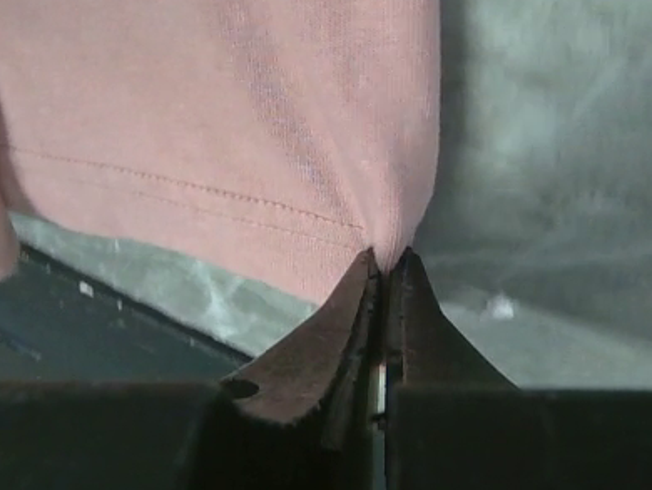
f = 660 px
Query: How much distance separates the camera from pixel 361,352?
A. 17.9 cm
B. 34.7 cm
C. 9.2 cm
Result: C.
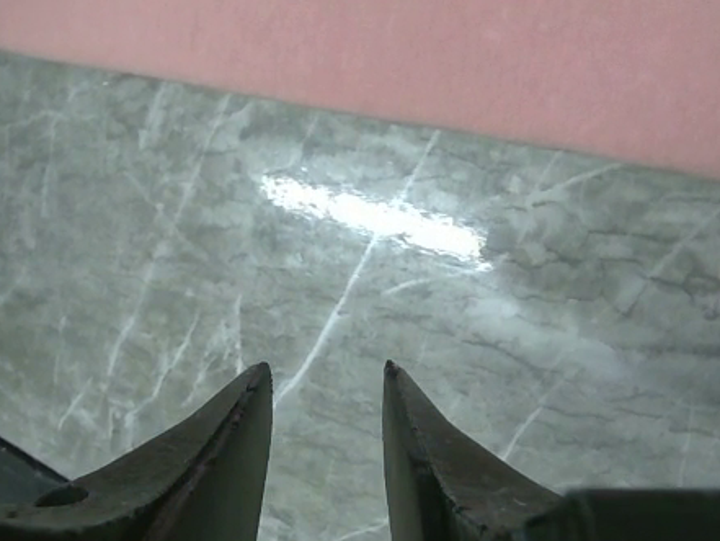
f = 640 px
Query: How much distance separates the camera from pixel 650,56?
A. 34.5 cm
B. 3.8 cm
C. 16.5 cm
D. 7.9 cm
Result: C.
